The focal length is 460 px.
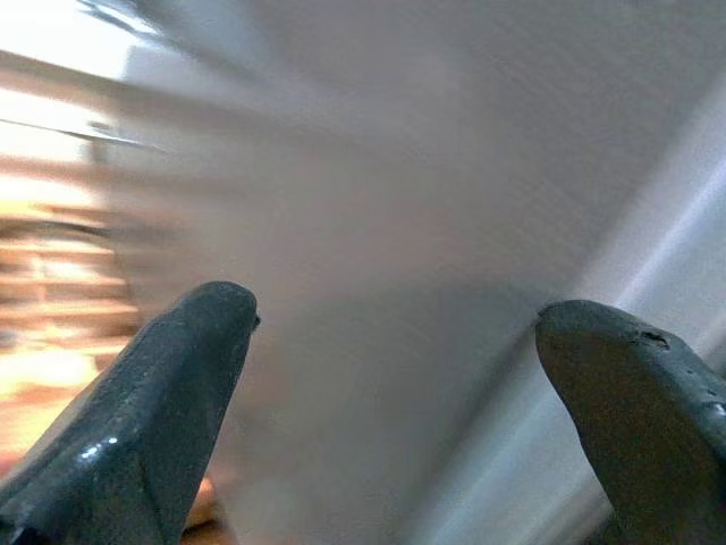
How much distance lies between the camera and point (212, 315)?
8.1 cm

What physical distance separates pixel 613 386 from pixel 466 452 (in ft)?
0.183

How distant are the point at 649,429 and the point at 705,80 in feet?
0.190

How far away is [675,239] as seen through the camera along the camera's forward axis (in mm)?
88

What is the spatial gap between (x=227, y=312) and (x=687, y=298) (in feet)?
0.292

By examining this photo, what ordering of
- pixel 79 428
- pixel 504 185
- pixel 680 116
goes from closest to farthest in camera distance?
pixel 79 428
pixel 680 116
pixel 504 185

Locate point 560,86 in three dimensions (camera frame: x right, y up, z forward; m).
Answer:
(0.039, 0.035, 0.091)

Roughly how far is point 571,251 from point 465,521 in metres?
0.084

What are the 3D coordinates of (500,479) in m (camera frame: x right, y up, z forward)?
(0.036, -0.055, 0.118)

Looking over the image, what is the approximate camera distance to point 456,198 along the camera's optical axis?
111 mm

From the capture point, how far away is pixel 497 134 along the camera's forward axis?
0.102 m

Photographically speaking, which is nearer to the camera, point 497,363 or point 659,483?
point 659,483

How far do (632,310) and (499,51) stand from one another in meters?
0.061

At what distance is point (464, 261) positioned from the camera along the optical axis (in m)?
0.112

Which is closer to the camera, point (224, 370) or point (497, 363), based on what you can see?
point (224, 370)

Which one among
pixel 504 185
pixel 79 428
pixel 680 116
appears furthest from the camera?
pixel 504 185

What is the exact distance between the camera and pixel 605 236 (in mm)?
92

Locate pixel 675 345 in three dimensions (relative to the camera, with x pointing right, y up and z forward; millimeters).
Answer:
(50, -13, 73)

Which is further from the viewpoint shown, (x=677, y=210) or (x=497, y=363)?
(x=497, y=363)

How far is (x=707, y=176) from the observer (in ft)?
0.268

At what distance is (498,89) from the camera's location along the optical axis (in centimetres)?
10.0

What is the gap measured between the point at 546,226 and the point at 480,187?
0.057ft

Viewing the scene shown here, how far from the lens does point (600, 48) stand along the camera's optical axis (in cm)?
8.5
